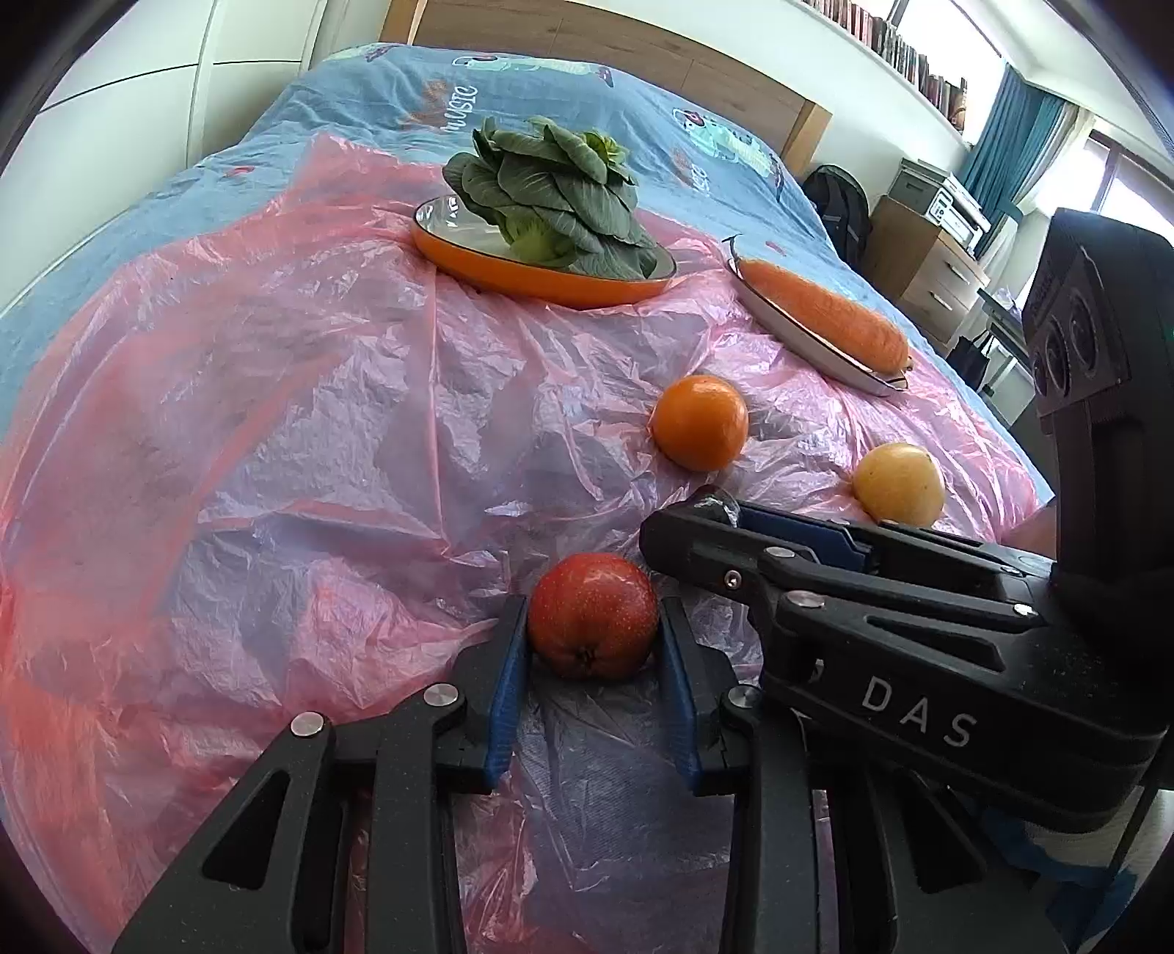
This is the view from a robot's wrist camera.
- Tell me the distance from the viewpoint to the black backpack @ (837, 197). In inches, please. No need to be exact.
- 48in.
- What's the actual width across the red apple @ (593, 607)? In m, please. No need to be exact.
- 0.03m.
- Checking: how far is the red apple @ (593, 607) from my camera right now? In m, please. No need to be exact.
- 0.10m.
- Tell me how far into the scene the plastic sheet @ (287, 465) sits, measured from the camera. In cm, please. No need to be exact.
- 10cm.
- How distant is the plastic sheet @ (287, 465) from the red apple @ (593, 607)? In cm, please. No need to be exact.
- 8cm.
